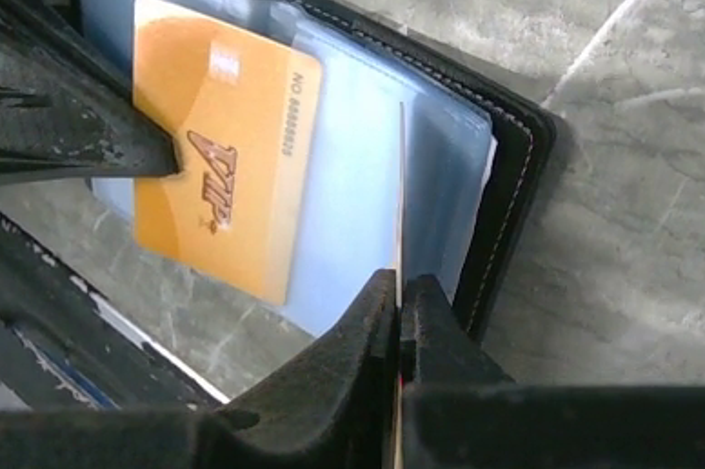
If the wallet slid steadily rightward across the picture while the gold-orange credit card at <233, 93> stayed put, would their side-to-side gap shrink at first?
No.
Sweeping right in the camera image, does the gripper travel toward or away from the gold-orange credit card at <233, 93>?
Away from.
